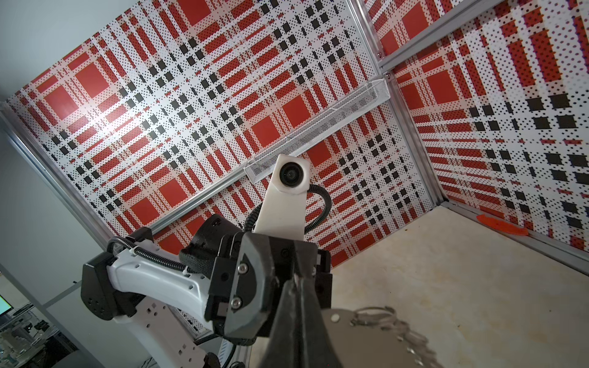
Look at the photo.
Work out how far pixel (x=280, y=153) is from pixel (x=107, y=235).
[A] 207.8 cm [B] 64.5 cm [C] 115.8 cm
B
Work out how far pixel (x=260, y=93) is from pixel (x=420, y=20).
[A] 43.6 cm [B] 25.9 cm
A
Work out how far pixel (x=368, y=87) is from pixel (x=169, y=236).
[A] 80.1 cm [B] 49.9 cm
A
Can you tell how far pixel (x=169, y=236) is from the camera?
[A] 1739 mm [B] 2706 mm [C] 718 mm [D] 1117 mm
C
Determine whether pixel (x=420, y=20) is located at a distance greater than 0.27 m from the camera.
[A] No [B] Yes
B
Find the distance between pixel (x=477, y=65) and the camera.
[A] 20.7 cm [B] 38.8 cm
B
